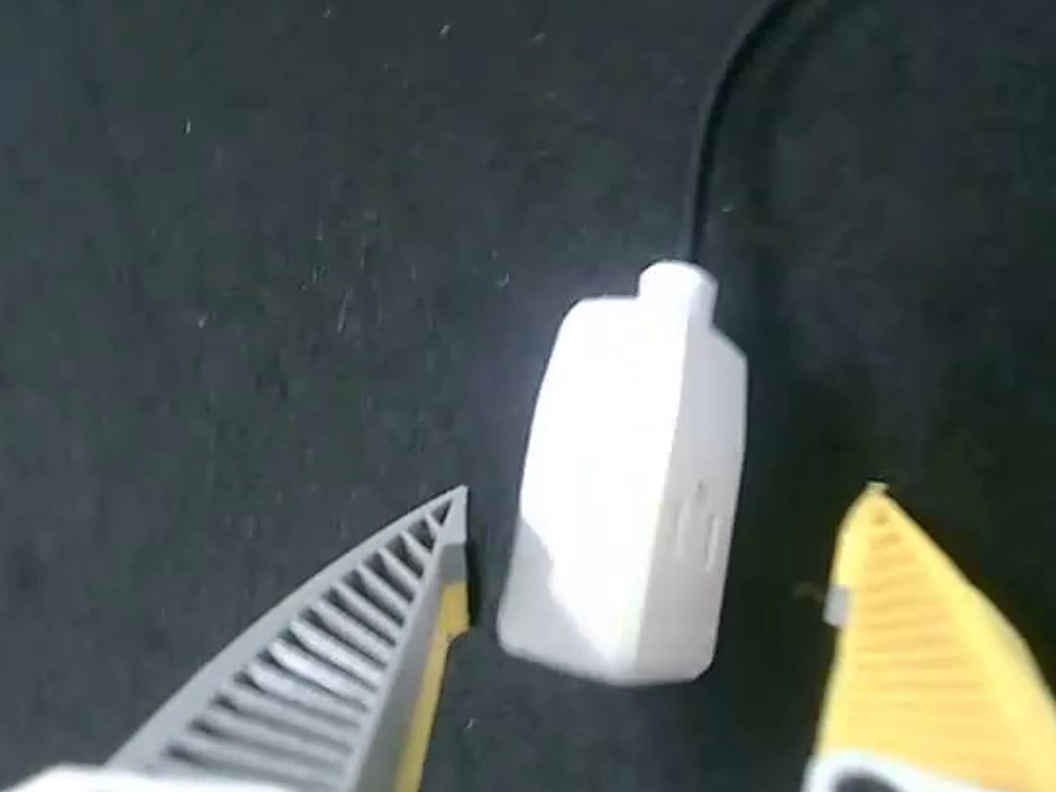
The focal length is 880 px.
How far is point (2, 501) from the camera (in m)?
0.21
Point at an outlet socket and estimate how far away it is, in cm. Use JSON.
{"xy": [626, 449], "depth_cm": 11.6}
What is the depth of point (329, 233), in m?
0.19
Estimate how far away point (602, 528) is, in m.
0.12
